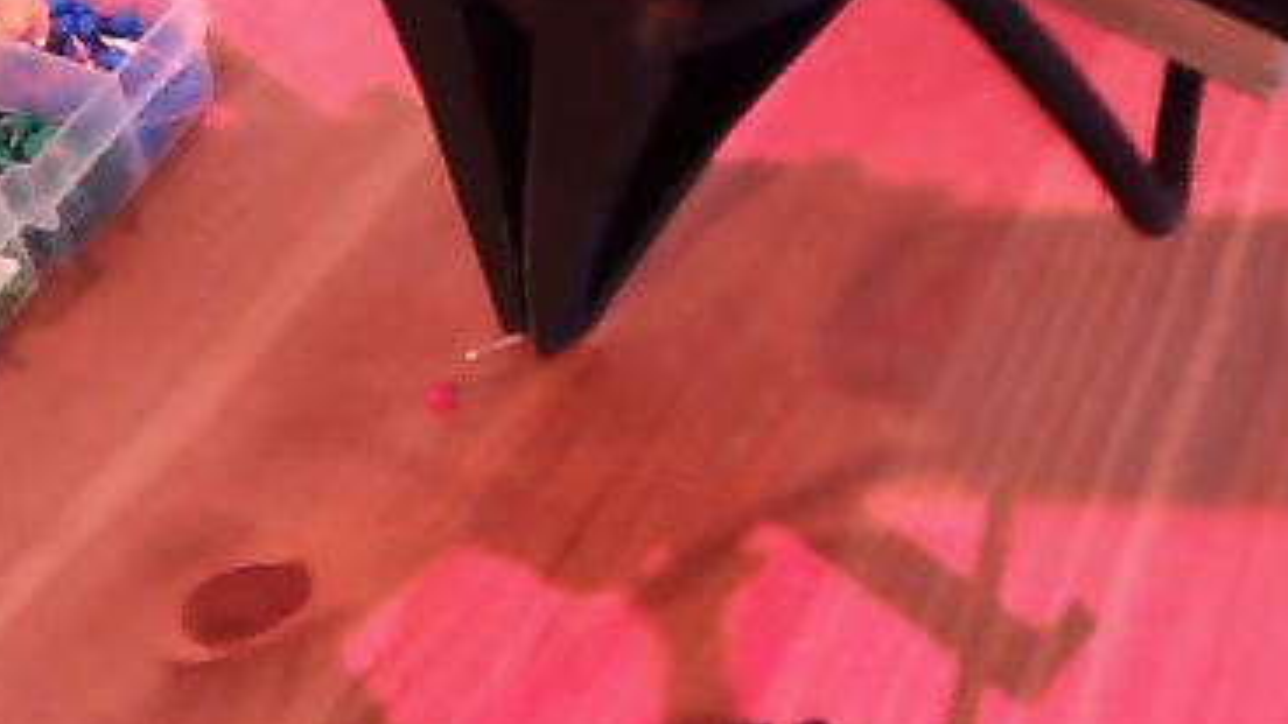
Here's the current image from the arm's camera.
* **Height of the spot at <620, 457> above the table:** 0.000 metres.
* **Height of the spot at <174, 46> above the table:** 0.015 metres.
